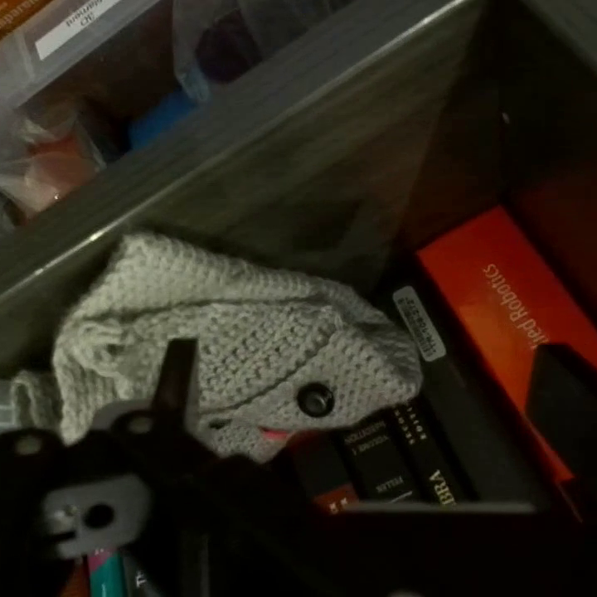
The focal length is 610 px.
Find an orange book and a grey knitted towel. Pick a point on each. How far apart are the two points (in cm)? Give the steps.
Orange book: at (512, 303), depth ≈ 29.5 cm
Grey knitted towel: at (291, 334), depth ≈ 27.6 cm
Gap across the image ≈ 10.9 cm
Depth gap = 29.5 − 27.6 = 1.9 cm
Straight-line distance = √(gap across the image² + depth gap²) = √(10.9² + 1.9²) = 11.1 cm
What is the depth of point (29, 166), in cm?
38.4
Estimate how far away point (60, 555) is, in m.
0.11
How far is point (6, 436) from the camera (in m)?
0.11
